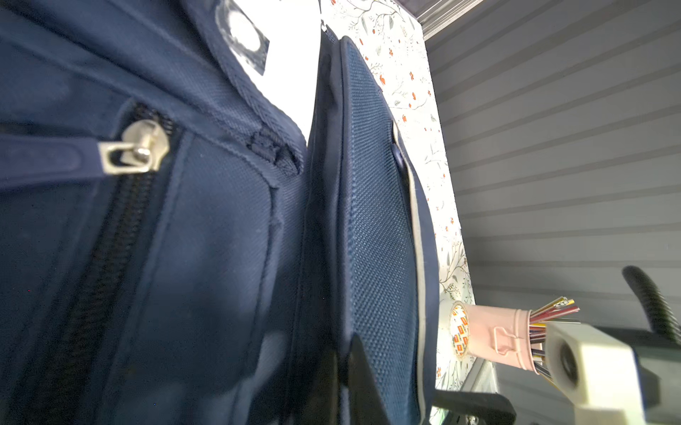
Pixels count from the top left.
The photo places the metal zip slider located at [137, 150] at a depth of 6.0 cm.
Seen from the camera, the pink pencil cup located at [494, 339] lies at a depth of 41.6 cm.
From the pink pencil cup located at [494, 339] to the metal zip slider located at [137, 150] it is 52.8 cm.
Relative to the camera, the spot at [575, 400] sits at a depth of 12.0 cm.
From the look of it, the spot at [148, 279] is 6.1 cm from the camera.
